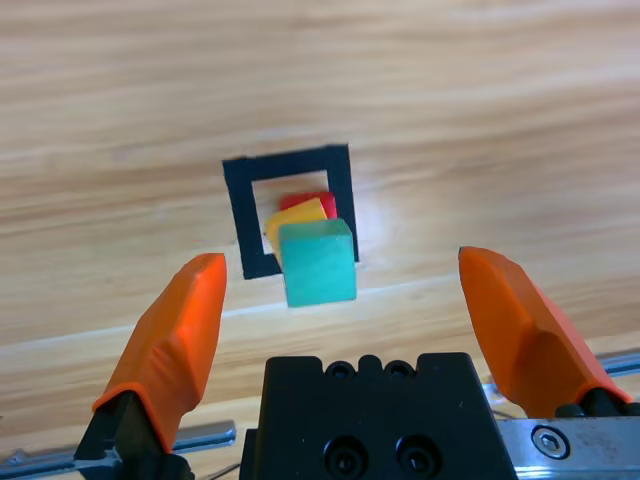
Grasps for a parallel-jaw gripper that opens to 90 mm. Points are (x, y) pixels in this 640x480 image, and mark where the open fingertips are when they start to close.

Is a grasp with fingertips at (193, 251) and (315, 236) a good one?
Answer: No

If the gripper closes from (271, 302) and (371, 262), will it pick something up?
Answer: Yes

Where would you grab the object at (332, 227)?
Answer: [[264, 262], [364, 246]]

